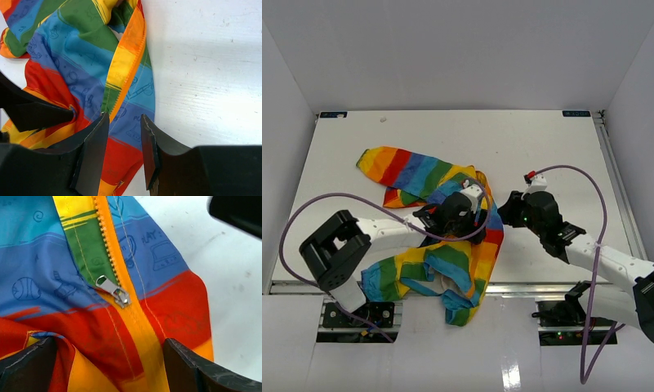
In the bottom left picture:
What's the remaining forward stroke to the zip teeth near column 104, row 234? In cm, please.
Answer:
5.1 centimetres or so.
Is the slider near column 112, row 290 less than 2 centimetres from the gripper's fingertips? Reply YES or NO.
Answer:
NO
